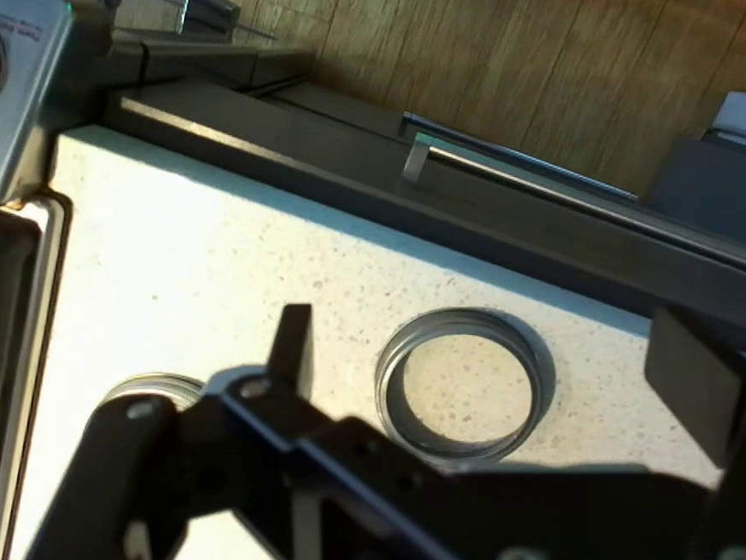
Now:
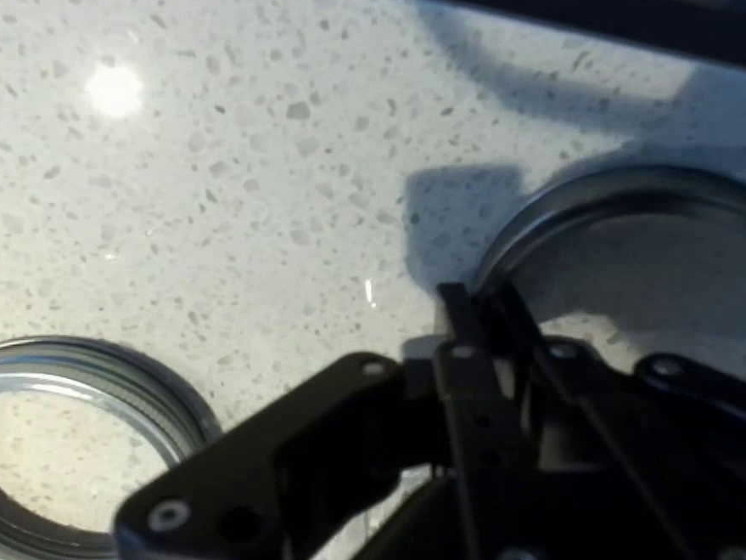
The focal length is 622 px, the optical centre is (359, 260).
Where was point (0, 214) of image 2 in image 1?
[165, 310]
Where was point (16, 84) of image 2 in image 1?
[190, 254]
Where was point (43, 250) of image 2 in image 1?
[181, 330]
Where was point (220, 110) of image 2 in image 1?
[281, 278]
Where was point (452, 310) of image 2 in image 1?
on the gripper
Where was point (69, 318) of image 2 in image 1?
[184, 366]
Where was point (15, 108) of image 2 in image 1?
[186, 264]
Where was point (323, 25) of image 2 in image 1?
[334, 250]
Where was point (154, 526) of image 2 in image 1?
on the gripper
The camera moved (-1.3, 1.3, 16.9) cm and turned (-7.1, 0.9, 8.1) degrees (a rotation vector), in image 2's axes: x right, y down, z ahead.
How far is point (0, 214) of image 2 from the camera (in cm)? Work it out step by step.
Same point in image 1: (165, 310)
Lens distortion: small
With the camera's turn undone = (165, 310) rotated by (7.1, -0.9, -8.1) degrees = (159, 261)
Parallax in x = 159 − 0 = 159 px
Pixels from centre = 159 − 359 = -200 px
Depth = (focal length × move right − pixels from centre × move ahead) / parallax = (622 × (-1.3) − (-200) × 16.9) / 159 = (-808.6 − (-3380)) / 159 = 2571.4 / 159 = 16.2 cm
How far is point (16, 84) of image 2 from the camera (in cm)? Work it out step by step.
Same point in image 1: (190, 254)
Lens distortion: small
With the camera's turn undone = (190, 254) rotated by (7.1, -0.9, -8.1) degrees = (174, 201)
Parallax in x = 174 − 16 = 158 px
Pixels from centre = 174 − 359 = -185 px
Depth = (focal length × move right − pixels from centre × move ahead) / parallax = (622 × (-1.3) − (-185) × 16.9) / 158 = (-808.6 − (-3126.5)) / 158 = 2317.9 / 158 = 14.7 cm
